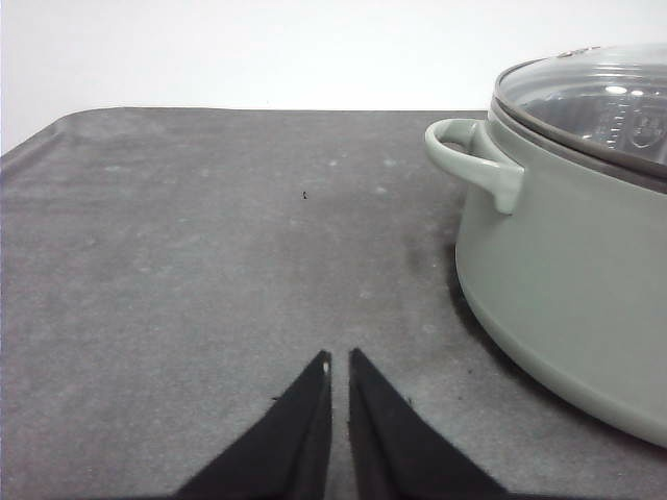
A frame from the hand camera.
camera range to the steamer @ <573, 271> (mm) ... 206
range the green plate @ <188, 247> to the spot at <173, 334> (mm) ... no green plate in view
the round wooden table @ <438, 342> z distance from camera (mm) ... no round wooden table in view
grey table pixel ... <210, 261>
